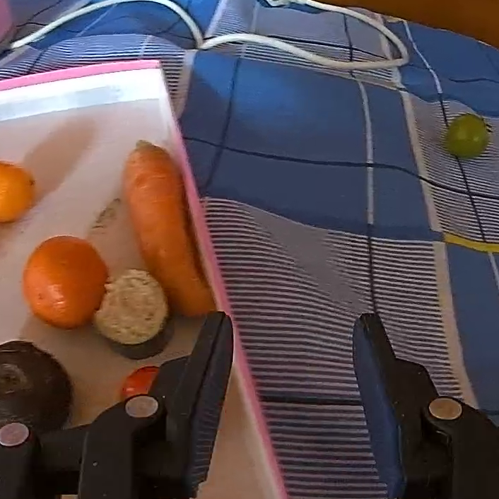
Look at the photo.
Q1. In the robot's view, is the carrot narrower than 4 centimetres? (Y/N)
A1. Y.

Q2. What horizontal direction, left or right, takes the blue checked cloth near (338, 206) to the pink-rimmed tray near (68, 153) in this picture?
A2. Left.

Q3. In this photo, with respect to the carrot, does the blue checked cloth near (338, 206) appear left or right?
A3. Right.

